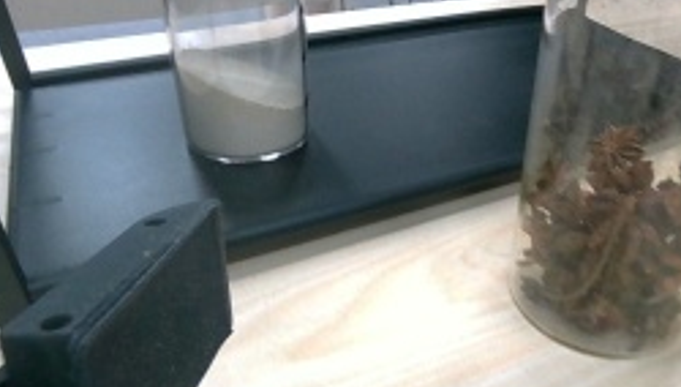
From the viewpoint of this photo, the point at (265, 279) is 0.220 metres away.
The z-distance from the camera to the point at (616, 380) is 0.171 metres.
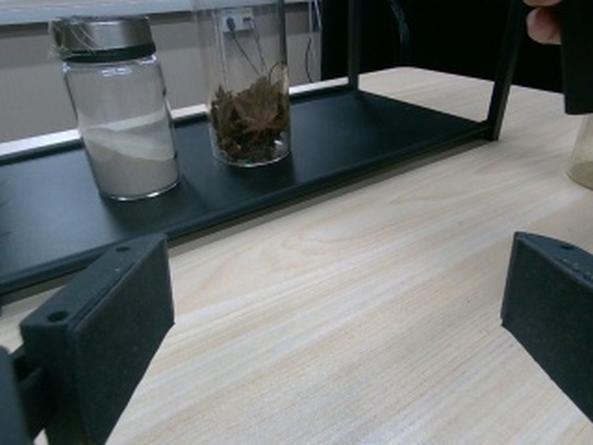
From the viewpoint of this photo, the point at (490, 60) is 1.054 metres away.
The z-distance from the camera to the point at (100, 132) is 0.246 metres.
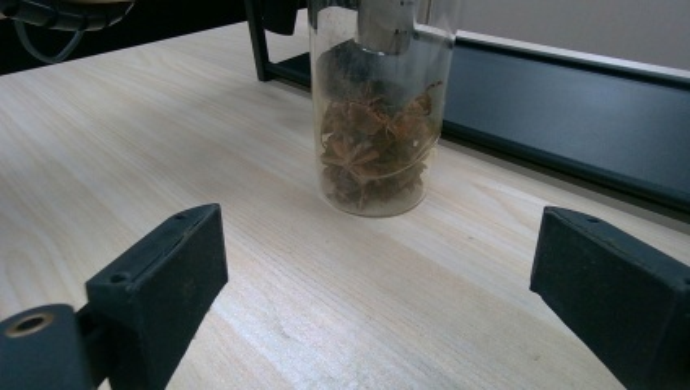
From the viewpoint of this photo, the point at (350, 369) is 0.127 metres away.
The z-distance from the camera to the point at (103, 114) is 0.286 metres.
